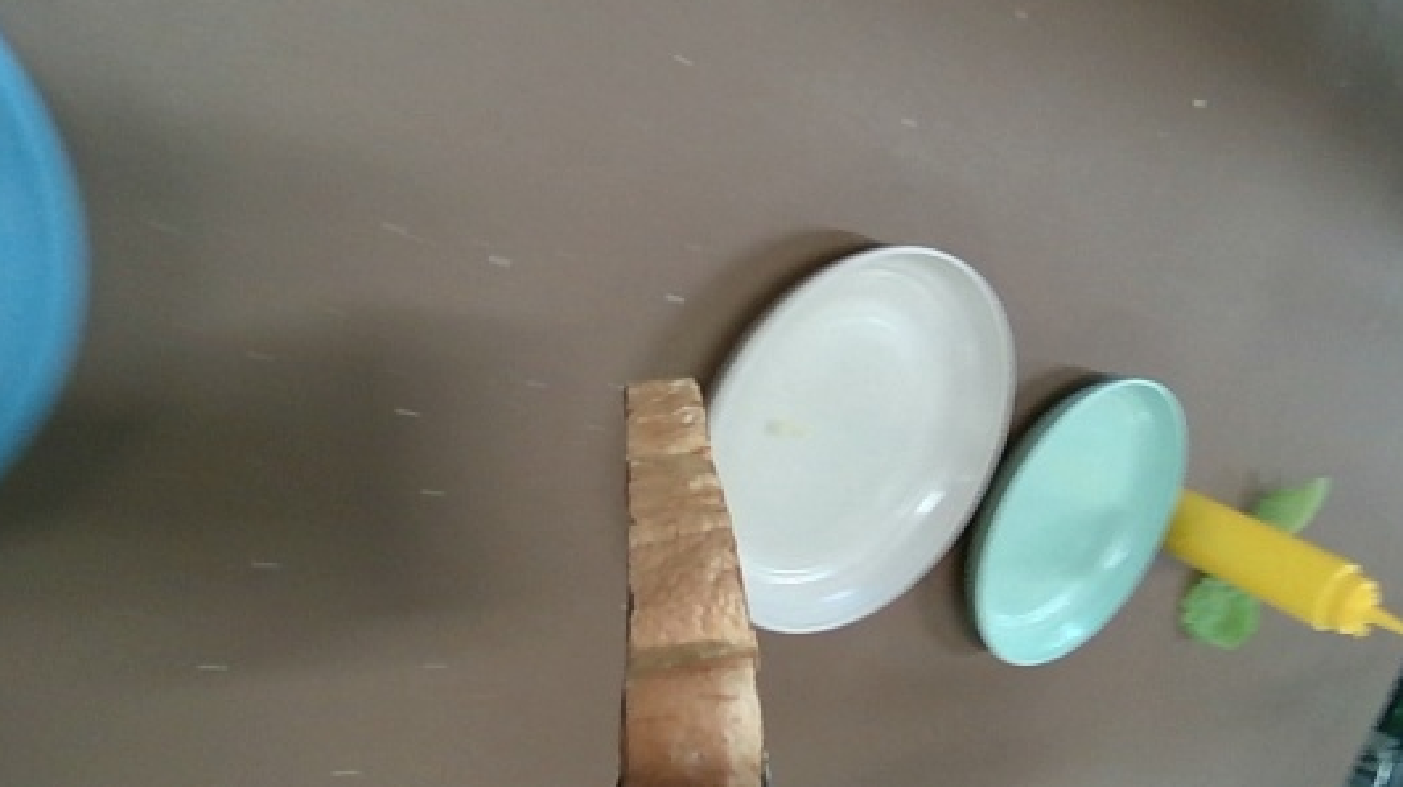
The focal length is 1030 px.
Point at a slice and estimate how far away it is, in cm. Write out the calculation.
Position in the image: (690, 619)
Endpoints: (625, 707), (760, 708)
Size in pixels = √((760 − 625)² + (708 − 707)²) = 135 px
Real size ≈ 1.7 cm
Depth = focal length × real size / size in pixels = 1030 × 1.7 / 135 = 13.0 cm
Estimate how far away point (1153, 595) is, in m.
0.81
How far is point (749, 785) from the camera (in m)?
0.13
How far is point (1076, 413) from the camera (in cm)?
63.0
